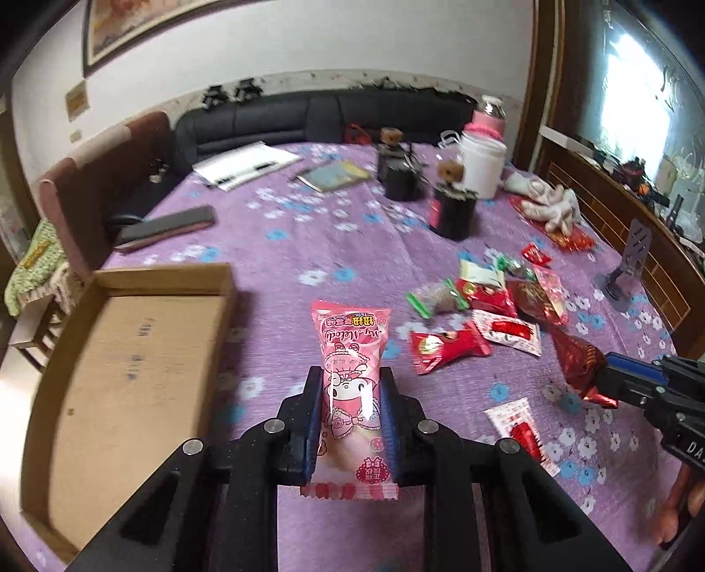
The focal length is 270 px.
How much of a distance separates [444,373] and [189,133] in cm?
164.4

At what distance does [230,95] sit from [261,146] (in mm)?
1119

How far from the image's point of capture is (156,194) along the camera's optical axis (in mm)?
1007

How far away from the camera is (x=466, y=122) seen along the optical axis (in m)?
1.168

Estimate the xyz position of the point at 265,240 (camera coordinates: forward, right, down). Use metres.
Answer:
(0.312, -0.100, -0.077)

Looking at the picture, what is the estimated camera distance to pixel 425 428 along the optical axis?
0.077 metres

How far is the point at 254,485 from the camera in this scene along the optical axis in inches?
2.12

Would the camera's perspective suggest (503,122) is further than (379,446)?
Yes

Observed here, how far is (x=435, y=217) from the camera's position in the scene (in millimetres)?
313

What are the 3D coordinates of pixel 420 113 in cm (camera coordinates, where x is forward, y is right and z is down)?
(115.5, 38.7, -102.2)

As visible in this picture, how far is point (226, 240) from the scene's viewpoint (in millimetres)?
312

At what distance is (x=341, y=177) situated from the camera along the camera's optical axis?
432 mm

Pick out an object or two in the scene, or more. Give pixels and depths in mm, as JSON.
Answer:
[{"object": "dark red foil pack", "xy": [577, 359], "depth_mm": 115}, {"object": "pink snack pack", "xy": [353, 374], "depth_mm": 112}]

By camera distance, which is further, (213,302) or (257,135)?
(257,135)

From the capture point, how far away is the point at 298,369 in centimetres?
20.3

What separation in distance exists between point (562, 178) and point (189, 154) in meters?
1.940

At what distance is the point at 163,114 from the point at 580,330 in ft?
6.898
